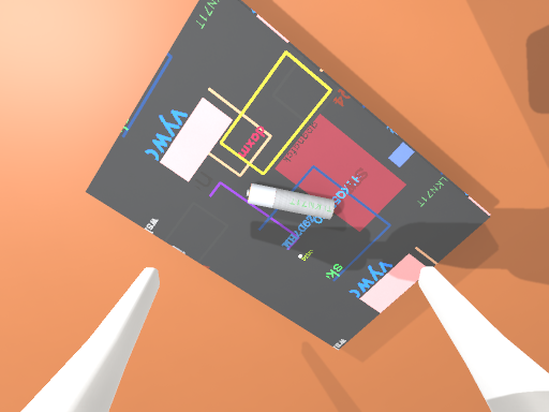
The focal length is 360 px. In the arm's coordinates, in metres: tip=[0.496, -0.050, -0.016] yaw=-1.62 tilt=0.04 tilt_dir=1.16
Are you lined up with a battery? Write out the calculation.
Battery: pixel (291, 201)
Where the gripper would land: (288, 219)
Error right in the picture ≈ 0.001 m
Error up in the picture ≈ 0.016 m
Picture right, in the arm's axes = (cos(yaw), sin(yaw)) = (cos(-1.62), sin(-1.62)) = (-0.049, -0.999)
Picture up, in the arm's axes = (-sin(yaw), cos(yaw)) = (0.999, -0.049)
Move = error right * picture right + error up * picture up = 0.001 * (-0.049, -0.999) + 0.016 * (0.999, -0.049) = (0.016, -0.002) m
Target = tip + move = (0.496, -0.050) + (0.016, -0.002) = (0.512, -0.052) m
Distance to move = sqrt(0.016^2 + (-0.002)^2) = 0.016 m
Lined up (within 0.02 m)? 0.016 < 0.02, so yes
